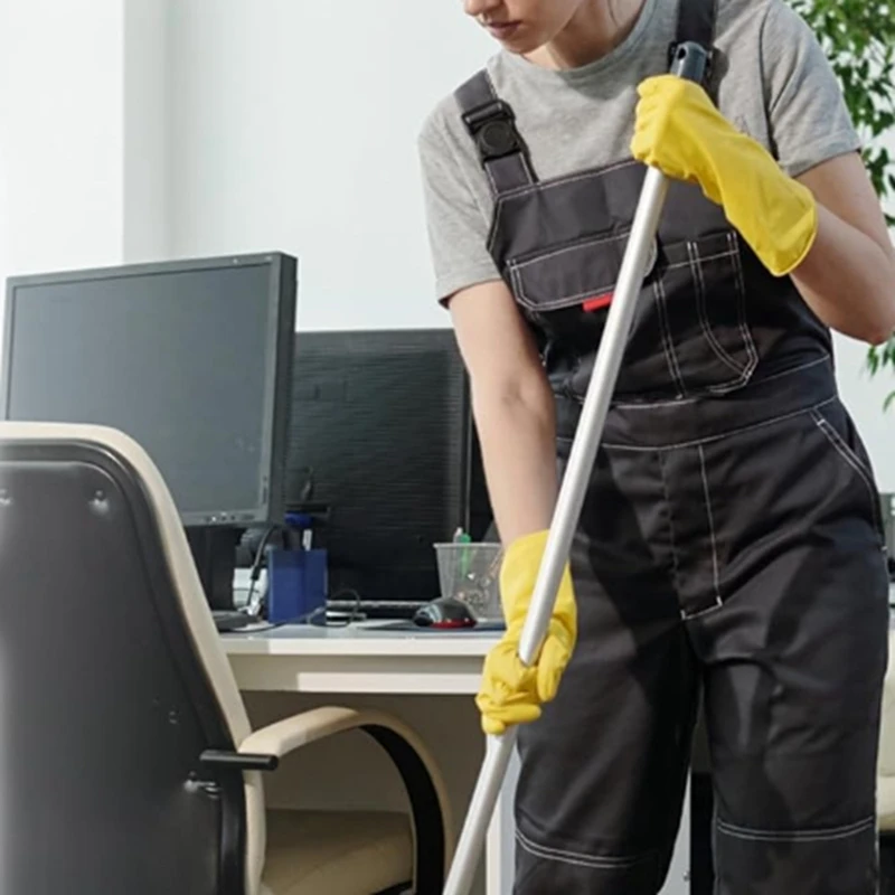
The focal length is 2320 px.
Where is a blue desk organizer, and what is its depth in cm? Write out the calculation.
Pixel: (295, 584)
Edge pixels: (286, 623), (303, 549)
Size in the image = sqrt((303 - 286)^2 + (623 - 549)^2) = 76 px
Actual size ≈ 9.7 cm
Distance from the camera = focal length * actual size / size in the image = 2320 * 9.7 / 76 = 296.1 cm
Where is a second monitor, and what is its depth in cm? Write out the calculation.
Pixel: (384, 457)
Edge pixels: (370, 331), (399, 602)
Size in the image = sqrt((399 - 370)^2 + (602 - 331)^2) = 273 px
Actual size ≈ 35.9 cm
Distance from the camera = focal length * actual size / size in the image = 2320 * 35.9 / 273 = 305.1 cm
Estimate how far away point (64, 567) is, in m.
2.46
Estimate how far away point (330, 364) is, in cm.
309.4
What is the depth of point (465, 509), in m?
3.03
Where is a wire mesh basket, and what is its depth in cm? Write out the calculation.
Pixel: (472, 577)
Edge pixels: (452, 544), (498, 621)
Size in the image = sqrt((498 - 452)^2 + (621 - 544)^2) = 90 px
Actual size ≈ 11.1 cm
Distance from the camera = focal length * actual size / size in the image = 2320 * 11.1 / 90 = 286.1 cm
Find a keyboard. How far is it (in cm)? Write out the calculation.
Pixel: (376, 609)
Edge pixels: (327, 606), (423, 605)
Size in the image = sqrt((423 - 327)^2 + (606 - 605)^2) = 96 px
Actual size ≈ 12.7 cm
Distance from the camera = focal length * actual size / size in the image = 2320 * 12.7 / 96 = 306.9 cm
